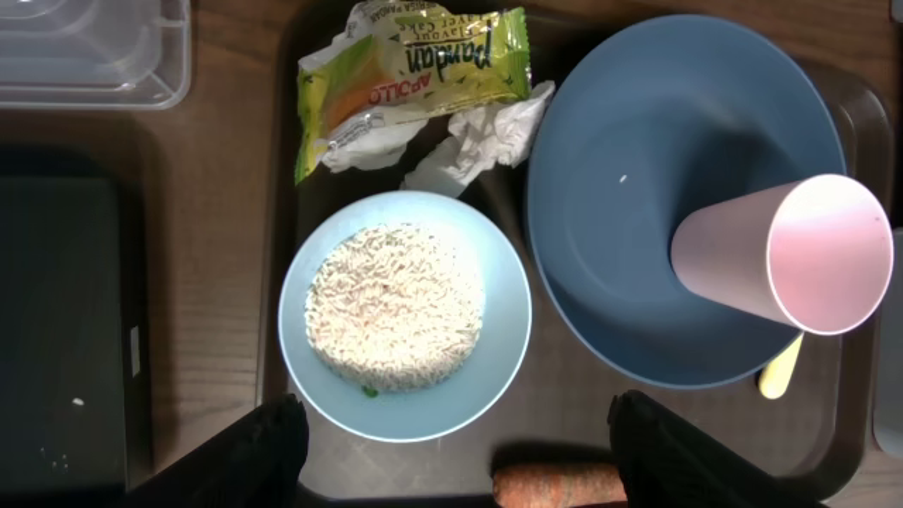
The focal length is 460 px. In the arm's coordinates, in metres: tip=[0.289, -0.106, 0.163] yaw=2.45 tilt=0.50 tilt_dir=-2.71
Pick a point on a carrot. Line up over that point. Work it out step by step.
Carrot: at (534, 486)
Spot straight below the gripper: (386, 315)
Error right in the image ≈ 0.084 m
Error up in the image ≈ -0.099 m
Image right, in the arm's axes = (cos(yaw), sin(yaw)) = (cos(2.45), sin(2.45)) = (-0.770, 0.638)
Image up, in the arm's axes = (-sin(yaw), cos(yaw)) = (-0.638, -0.770)
Move = error right × image right + error up × image up = 0.084 × (-0.770, 0.638) + (-0.099) × (-0.638, -0.770) = (-0.002, 0.130) m
Goal = tip + move = (0.289, -0.106) + (-0.002, 0.130) = (0.287, 0.024) m
Distance to move = √((-0.002)² + 0.130²) = 0.130 m
Lined up to begin with (within 0.02 m)? 0.130 ≥ 0.02, so no
